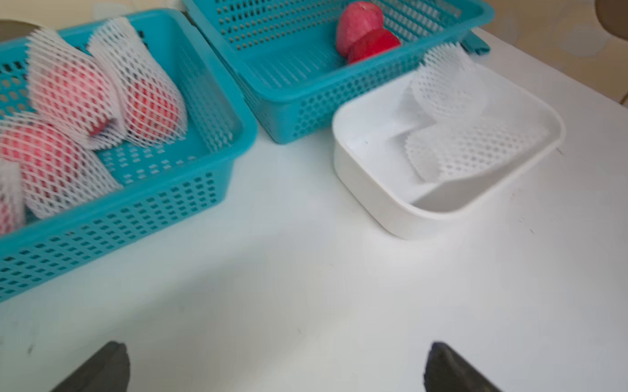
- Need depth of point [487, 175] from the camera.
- approx. 0.355 metres
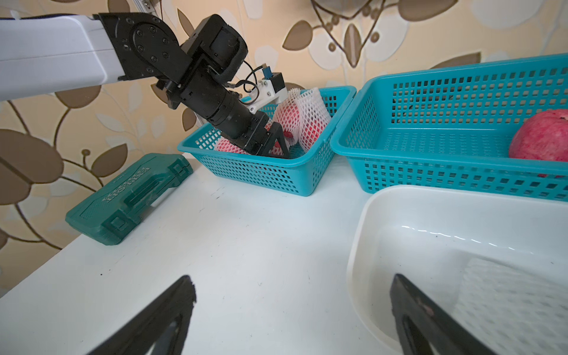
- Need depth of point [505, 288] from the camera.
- approx. 0.195 metres
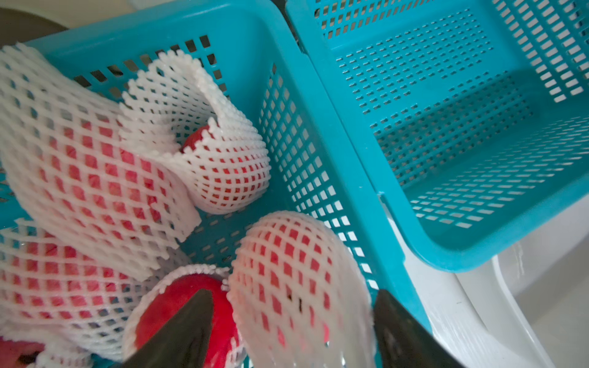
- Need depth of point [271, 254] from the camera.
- approx. 0.101 metres
